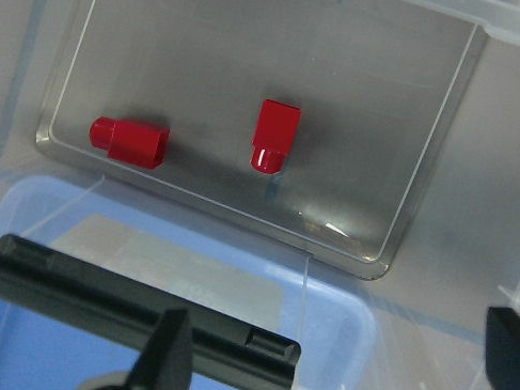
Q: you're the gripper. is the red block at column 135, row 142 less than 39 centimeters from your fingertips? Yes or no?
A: yes
